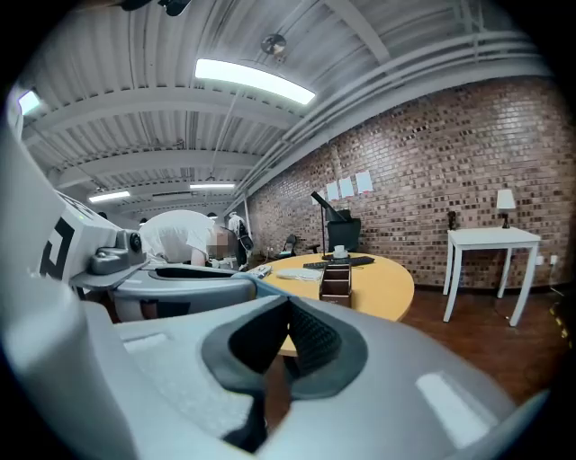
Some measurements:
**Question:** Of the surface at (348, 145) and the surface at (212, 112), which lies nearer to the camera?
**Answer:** the surface at (212, 112)

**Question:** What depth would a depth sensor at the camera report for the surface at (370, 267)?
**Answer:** 0.69 m

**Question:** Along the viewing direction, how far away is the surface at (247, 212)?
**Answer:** 5.08 m

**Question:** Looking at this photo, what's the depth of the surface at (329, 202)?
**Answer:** 2.28 m

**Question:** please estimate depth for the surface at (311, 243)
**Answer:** 2.77 m

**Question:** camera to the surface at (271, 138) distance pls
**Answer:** 2.72 m

